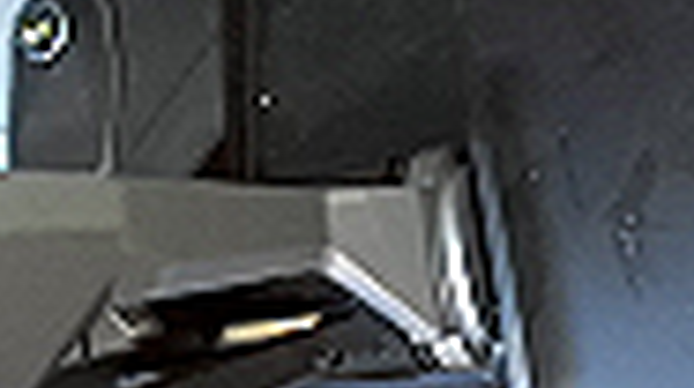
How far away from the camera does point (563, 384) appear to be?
1.209 feet

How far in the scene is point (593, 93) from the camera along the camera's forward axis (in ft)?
1.262

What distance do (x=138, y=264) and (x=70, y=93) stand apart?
17.58 inches

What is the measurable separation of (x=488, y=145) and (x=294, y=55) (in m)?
0.185

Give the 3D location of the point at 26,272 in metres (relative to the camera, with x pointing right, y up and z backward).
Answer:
(-0.065, -0.016, -0.136)

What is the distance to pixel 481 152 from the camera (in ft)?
1.226

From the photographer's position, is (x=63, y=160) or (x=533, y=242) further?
(x=63, y=160)

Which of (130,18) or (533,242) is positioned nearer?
(533,242)

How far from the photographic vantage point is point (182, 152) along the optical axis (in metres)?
0.505

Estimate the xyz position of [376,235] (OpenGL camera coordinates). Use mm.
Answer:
(13, -18, -282)

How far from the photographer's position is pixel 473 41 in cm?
42.2

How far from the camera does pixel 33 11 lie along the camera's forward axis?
575 mm

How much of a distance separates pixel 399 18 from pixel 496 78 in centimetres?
10.5

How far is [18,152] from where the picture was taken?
0.578 m

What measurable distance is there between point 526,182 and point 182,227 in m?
0.262

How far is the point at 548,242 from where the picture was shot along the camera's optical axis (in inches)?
15.10

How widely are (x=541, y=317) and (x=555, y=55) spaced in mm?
160

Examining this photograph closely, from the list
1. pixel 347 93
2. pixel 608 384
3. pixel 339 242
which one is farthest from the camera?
pixel 347 93

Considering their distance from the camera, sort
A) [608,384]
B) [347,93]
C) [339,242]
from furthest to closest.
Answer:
1. [347,93]
2. [608,384]
3. [339,242]

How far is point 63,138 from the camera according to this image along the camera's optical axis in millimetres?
559

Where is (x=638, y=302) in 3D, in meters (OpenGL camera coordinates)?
(0.164, -0.061, -0.358)

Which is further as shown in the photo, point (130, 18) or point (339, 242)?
point (130, 18)

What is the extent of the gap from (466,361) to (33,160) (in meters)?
0.415
